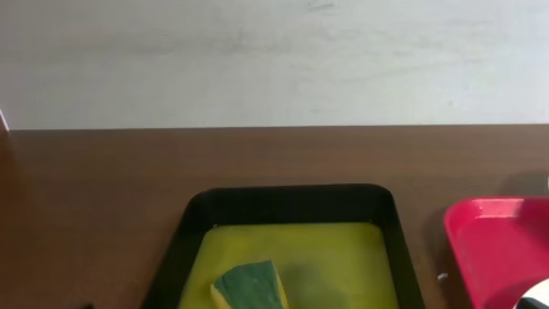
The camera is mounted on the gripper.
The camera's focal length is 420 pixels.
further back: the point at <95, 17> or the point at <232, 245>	The point at <95, 17>.
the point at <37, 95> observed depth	69.0 cm.
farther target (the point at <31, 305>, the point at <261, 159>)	The point at <261, 159>.
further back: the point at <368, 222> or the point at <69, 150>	The point at <69, 150>.
